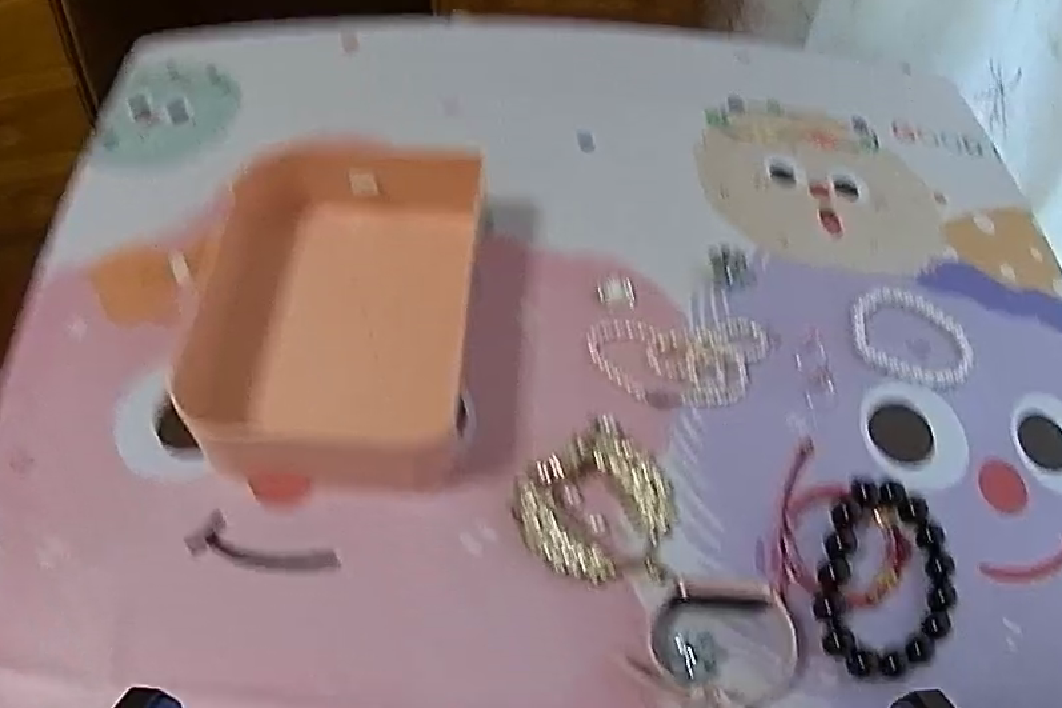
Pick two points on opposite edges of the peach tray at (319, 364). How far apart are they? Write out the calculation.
True span ≈ 13.4 cm
Edges: (198, 299), (466, 327)
Span in pixels = sqrt((466 - 198)^2 + (327 - 299)^2) = 269 px
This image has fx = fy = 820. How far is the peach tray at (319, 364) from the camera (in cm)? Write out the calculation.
Distance from the camera = focal length * true span / span in pixels = 820 * 13.4 / 269 = 40.8 cm
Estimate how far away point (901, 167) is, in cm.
50.8
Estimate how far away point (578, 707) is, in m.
0.326
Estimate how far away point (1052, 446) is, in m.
0.405
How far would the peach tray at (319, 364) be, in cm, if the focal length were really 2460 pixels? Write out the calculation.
Distance from the camera = focal length * true span / span in pixels = 2460 * 13.4 / 269 = 122.5 cm
